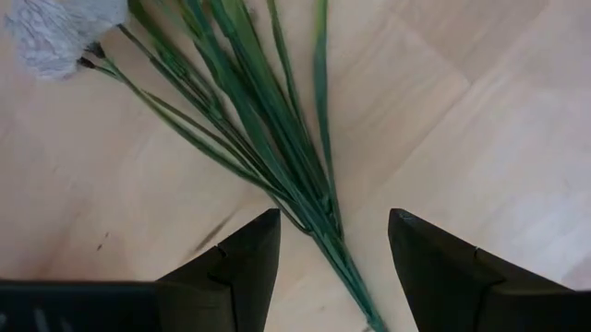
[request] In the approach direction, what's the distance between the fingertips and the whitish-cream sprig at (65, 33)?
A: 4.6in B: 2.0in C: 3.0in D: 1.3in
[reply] D: 1.3in
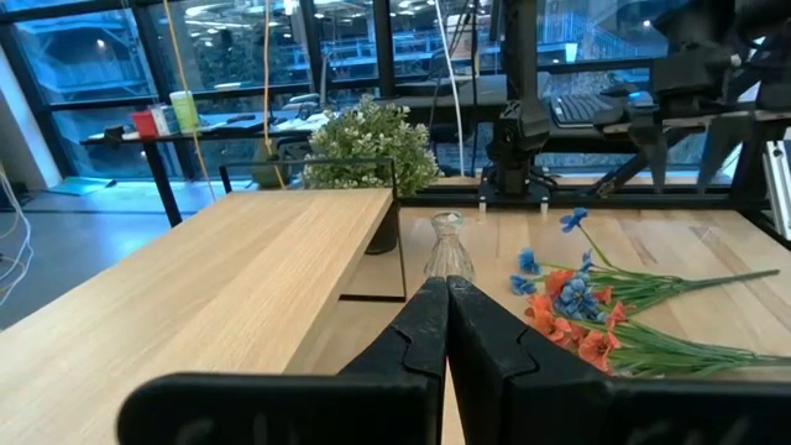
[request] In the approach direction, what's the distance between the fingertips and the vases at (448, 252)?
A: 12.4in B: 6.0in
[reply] A: 12.4in
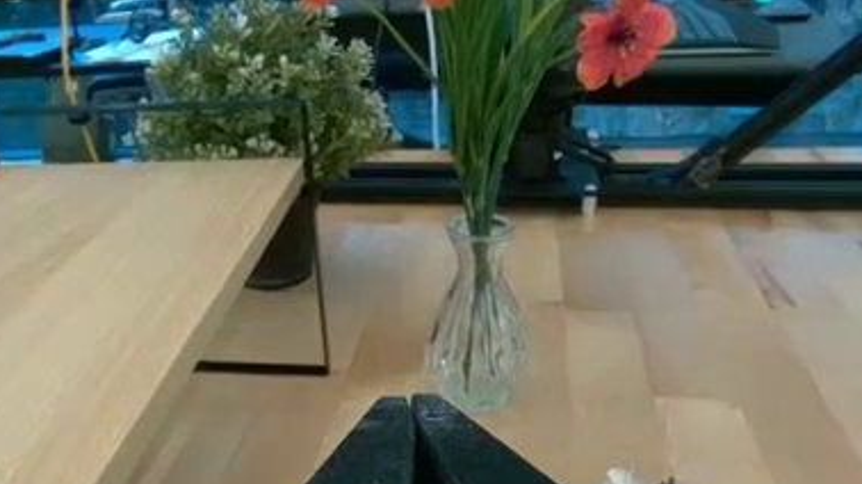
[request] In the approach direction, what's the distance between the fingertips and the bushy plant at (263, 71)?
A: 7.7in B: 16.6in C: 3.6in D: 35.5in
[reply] B: 16.6in
